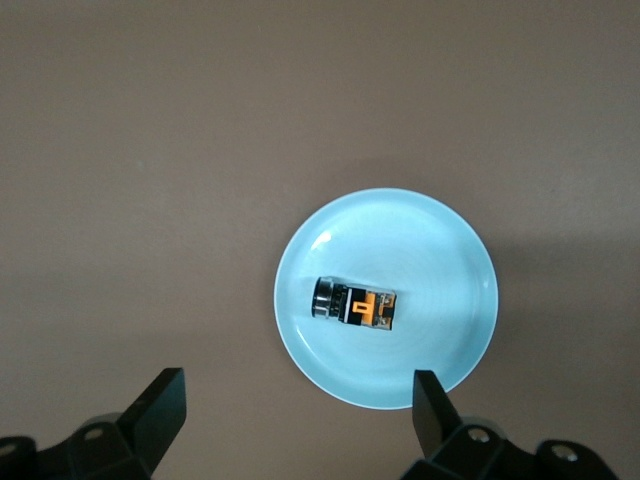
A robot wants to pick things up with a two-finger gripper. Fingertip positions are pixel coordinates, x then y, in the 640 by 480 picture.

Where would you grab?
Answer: [[348, 329], [357, 271]]

